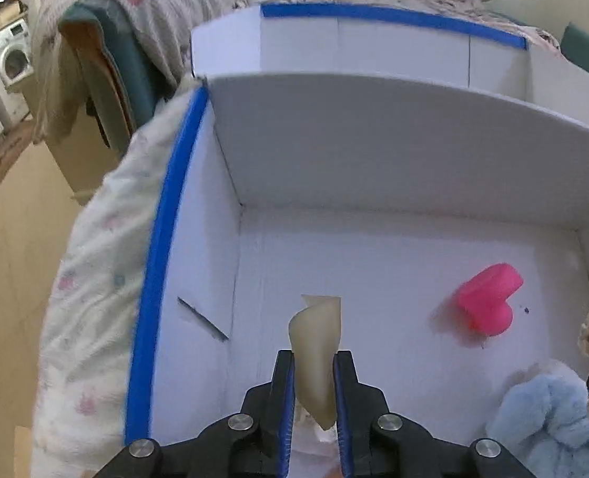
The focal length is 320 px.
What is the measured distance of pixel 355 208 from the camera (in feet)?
0.824

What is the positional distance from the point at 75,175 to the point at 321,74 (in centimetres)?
92.4

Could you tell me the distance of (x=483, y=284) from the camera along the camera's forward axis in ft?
0.601

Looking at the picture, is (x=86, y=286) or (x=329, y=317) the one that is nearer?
(x=329, y=317)

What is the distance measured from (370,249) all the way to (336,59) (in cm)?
23.8

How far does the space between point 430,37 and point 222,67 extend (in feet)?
0.876

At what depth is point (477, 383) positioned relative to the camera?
183 mm

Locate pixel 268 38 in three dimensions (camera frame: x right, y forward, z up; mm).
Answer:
(-33, 327, 237)

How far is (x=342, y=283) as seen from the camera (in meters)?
0.226

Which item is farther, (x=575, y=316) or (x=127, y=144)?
(x=127, y=144)

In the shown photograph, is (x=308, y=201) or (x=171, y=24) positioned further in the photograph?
(x=171, y=24)

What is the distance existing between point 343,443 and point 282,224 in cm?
19.3

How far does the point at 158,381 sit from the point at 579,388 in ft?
0.744

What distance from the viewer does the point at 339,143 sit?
0.629ft

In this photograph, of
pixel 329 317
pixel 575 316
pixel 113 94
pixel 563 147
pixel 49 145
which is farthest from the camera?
pixel 49 145

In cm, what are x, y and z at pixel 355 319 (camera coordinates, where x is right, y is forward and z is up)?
(4.1, 21.3, -5.5)

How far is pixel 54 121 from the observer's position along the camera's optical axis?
1.430 ft

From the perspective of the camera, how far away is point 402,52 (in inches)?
12.70

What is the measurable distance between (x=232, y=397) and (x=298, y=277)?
0.096m

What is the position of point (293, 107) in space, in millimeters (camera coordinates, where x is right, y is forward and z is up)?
(-1, 170, 73)

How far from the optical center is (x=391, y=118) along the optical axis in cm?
17.0

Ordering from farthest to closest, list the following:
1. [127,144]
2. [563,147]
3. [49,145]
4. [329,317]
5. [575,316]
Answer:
[49,145]
[127,144]
[575,316]
[563,147]
[329,317]

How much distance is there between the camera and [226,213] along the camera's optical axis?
0.697 ft
